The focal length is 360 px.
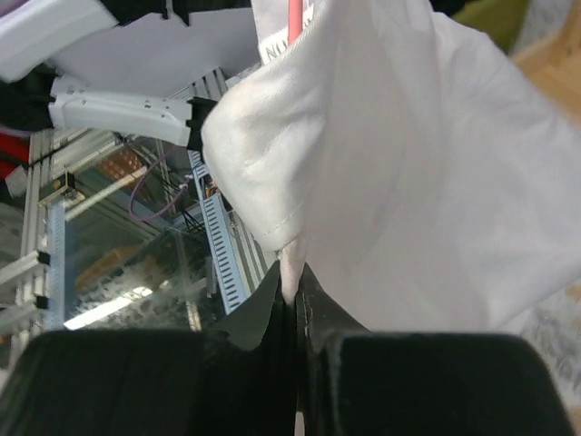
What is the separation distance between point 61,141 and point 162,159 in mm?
408

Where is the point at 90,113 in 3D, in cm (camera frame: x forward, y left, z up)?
(51.8, 30.0, 15.9)

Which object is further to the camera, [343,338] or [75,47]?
[75,47]

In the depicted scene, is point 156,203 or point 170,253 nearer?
point 170,253

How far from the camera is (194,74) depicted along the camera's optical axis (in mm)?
850

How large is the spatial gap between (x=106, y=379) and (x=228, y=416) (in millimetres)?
13

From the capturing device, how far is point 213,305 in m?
0.590

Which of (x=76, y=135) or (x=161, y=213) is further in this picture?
(x=76, y=135)

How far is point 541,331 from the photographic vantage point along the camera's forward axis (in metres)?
0.426

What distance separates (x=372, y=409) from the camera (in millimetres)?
30

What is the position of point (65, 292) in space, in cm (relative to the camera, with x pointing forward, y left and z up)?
(71.8, 46.5, -14.4)

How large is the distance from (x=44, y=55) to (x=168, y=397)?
0.548 meters

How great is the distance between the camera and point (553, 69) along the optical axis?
0.560 meters

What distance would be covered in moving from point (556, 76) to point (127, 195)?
2.718ft

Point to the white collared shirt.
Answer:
(408, 163)

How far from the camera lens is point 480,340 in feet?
0.109

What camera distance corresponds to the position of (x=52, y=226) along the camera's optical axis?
818 millimetres

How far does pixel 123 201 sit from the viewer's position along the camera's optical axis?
77.6 centimetres
